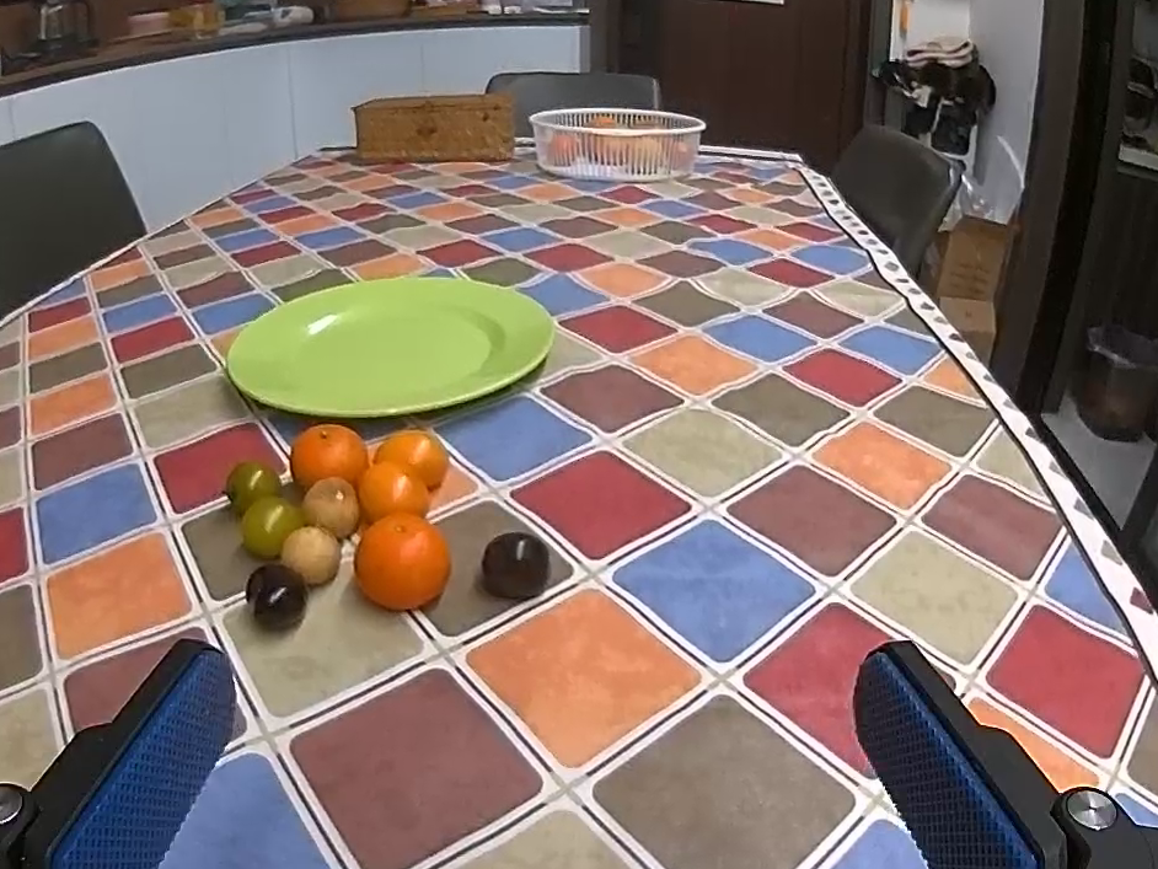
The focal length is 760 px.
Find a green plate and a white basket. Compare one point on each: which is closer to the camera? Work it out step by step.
Green plate: pixel (400, 346), depth ≈ 51.9 cm
White basket: pixel (618, 146), depth ≈ 97.7 cm
Comparison: 51.9 < 97.7
Closer: green plate
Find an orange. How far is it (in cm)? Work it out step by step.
Position in the image: (400, 551)
Edges: (402, 514), (402, 610)
Size in pixels = 610 − 514 = 96 px
Actual size ≈ 3.9 cm
Distance = focal length × actual size / size in pixels = 760 × 3.9 / 96 = 30.9 cm
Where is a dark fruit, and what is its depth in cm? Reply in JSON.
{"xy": [516, 557], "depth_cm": 30.7}
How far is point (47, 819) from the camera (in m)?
0.061
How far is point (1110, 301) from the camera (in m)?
1.749
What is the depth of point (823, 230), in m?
0.829
